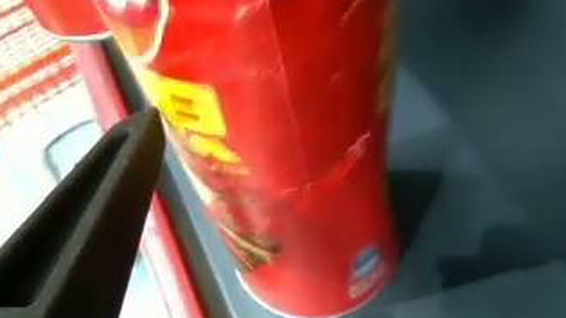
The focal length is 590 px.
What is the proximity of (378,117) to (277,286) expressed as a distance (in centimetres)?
8.2

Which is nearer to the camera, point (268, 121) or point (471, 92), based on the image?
point (268, 121)

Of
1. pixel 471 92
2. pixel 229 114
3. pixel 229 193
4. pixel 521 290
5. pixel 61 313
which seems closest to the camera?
pixel 61 313

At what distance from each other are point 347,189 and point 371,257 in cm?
5.0

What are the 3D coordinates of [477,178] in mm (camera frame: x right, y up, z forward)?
(87, -9, 254)

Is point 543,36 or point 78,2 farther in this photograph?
point 543,36

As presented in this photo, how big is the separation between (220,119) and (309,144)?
0.021m

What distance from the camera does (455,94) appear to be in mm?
282

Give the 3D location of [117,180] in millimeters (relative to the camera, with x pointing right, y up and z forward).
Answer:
(-27, -4, 103)

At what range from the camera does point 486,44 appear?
0.297 m

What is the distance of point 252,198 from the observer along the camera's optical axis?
0.149 meters

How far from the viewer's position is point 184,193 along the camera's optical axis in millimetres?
268

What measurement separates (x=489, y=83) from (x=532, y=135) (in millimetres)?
36

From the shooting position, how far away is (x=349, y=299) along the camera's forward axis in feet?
0.687

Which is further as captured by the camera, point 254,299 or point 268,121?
point 254,299

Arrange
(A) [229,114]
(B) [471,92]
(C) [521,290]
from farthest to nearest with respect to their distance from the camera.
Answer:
(B) [471,92]
(C) [521,290]
(A) [229,114]

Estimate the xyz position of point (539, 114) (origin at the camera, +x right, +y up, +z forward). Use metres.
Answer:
(0.123, 0.022, 0.267)

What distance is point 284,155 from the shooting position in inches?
5.22

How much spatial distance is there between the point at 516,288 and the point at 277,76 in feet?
0.529

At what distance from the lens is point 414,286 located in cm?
23.1

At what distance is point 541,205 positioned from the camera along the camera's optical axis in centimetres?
24.2

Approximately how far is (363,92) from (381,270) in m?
0.102

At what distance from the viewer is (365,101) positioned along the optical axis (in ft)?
0.427
